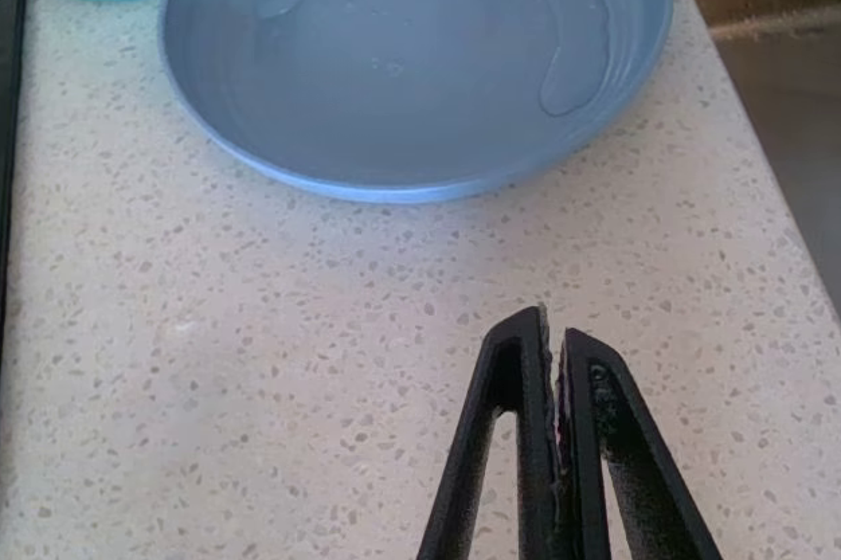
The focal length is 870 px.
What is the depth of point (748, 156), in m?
0.334
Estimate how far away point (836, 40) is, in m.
0.660
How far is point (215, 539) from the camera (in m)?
0.276
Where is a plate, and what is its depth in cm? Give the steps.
Location: (419, 35)
Endpoints: (159, 45), (664, 45)
Span in pixels = 664 - 159 = 505 px
Physical span ≈ 20.2 cm
Depth = focal length * physical span / span in pixels = 870 * 20.2 / 505 = 34.8 cm
